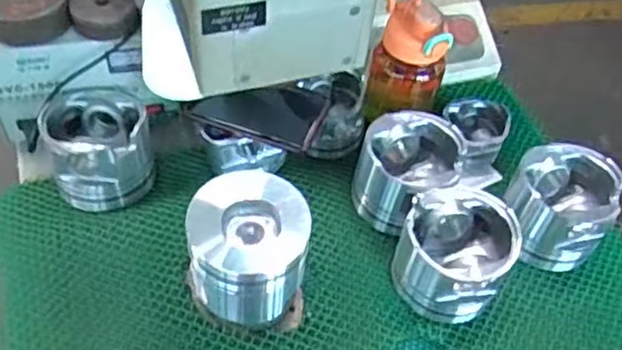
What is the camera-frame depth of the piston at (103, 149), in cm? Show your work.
Edge pixels: (96, 86), (96, 212)
Real size across the line of sight ≈ 14.4 cm
Size in pixels = 212 - 86 = 126 px
Focal length ≈ 650 px
Distance from the camera = focal length · real size / size in pixels = 650 · 14.4 / 126 = 74.3 cm
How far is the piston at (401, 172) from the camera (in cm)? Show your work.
Edge pixels: (397, 112), (397, 236)
Real size across the line of sight ≈ 14.1 cm
Size in pixels = 236 - 112 = 124 px
Distance from the camera = focal length · real size / size in pixels = 650 · 14.1 / 124 = 73.9 cm
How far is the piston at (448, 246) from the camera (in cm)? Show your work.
Edge pixels: (457, 186), (457, 324)
Real size across the line of sight ≈ 14.3 cm
Size in pixels = 324 - 186 = 138 px
Distance from the camera = focal length · real size / size in pixels = 650 · 14.3 / 138 = 67.4 cm
